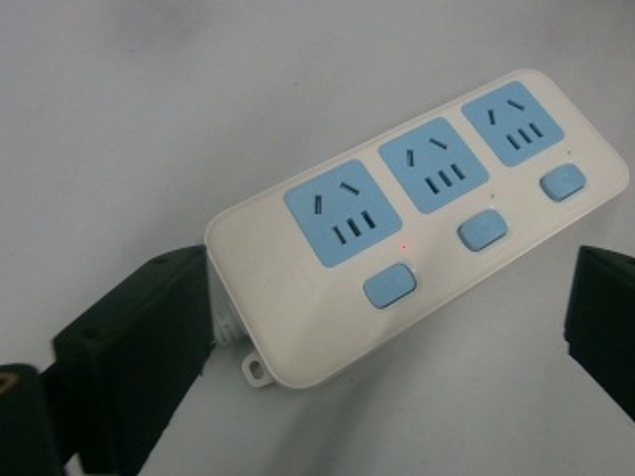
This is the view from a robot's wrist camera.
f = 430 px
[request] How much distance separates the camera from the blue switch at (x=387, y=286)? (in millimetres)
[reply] 152
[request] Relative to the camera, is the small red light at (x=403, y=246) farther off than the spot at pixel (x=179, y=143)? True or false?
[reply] False
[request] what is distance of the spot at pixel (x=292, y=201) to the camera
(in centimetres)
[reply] 16.4
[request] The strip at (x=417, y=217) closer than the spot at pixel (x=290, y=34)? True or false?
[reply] True
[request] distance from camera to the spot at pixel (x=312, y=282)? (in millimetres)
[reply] 153
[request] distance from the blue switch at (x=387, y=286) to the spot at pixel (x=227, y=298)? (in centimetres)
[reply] 5.8
